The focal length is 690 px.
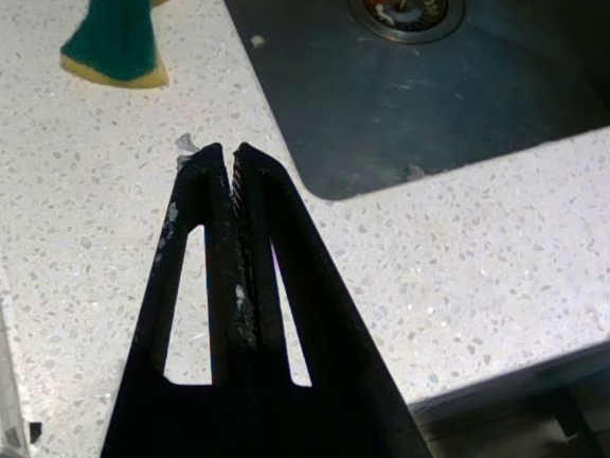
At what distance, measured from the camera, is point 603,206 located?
11.91 inches

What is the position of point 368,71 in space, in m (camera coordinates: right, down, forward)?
(0.046, -0.122, 0.550)

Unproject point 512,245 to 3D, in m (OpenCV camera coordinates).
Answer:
(0.078, 0.006, 0.288)

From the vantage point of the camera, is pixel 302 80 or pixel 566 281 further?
pixel 302 80

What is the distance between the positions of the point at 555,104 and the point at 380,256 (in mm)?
364

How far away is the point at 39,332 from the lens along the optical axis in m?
0.223

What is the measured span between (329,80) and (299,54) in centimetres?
3.2

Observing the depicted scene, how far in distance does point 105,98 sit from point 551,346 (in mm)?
192

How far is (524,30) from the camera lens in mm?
608

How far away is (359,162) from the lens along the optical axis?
510 mm

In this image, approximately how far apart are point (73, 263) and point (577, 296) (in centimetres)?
19.0

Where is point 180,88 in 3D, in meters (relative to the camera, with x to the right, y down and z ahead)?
(-0.050, -0.057, 0.273)

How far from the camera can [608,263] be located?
0.294 metres

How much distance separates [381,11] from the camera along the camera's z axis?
0.580 m

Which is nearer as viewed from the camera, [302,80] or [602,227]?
[602,227]

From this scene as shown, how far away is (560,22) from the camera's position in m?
0.621

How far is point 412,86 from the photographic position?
0.554 m

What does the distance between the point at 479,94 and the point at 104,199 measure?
394 mm

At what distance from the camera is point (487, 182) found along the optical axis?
294mm

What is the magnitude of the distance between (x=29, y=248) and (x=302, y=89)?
331 mm

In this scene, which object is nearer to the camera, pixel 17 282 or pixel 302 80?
pixel 17 282
